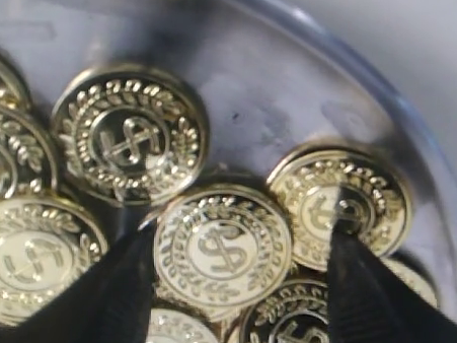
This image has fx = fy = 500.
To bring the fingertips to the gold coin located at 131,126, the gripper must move 3cm to the left, 4cm up and 0cm forward.
